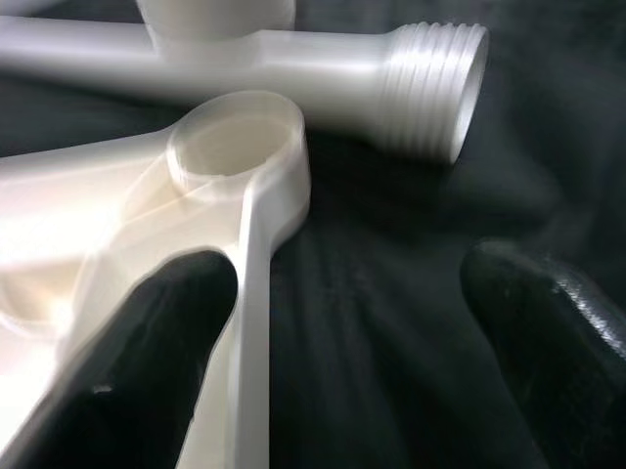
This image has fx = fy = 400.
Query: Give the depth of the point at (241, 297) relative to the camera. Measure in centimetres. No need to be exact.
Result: 12 centimetres
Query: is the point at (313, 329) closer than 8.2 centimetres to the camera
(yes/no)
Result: no
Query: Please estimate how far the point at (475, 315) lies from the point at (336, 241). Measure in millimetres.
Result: 80 millimetres
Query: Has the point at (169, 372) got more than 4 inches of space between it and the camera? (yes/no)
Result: no
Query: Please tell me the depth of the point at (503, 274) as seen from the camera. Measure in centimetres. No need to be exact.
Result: 8 centimetres
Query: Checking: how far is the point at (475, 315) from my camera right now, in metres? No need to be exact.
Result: 0.09 metres
